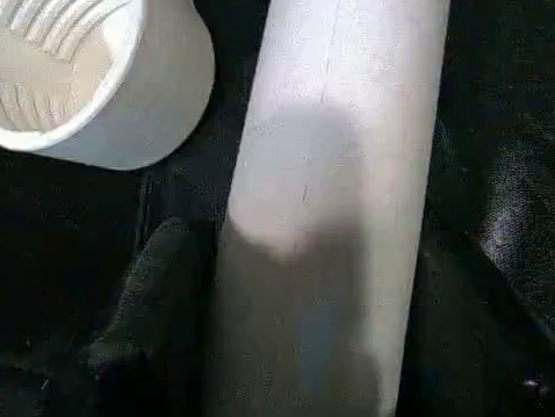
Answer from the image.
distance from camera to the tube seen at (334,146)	0.086 metres
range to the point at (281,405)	0.079 metres
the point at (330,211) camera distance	0.084 metres
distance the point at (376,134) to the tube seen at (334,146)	0.009 metres
